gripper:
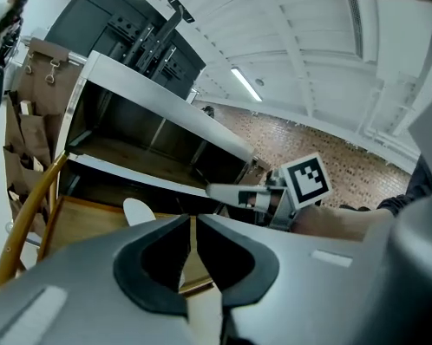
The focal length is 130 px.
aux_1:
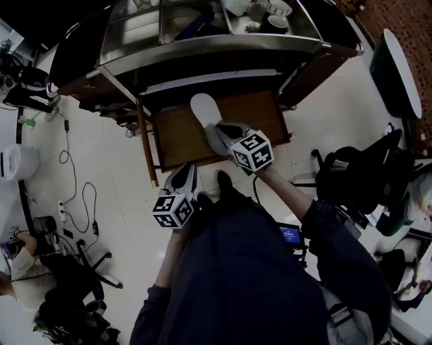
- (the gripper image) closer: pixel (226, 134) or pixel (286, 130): Pixel (226, 134)
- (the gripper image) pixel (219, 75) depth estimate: 11.5 feet
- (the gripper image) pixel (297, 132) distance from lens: 10.2 feet
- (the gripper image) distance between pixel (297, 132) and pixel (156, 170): 12.0 feet
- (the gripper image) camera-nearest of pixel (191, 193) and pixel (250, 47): Pixel (191, 193)
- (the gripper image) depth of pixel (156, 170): 1.8 feet
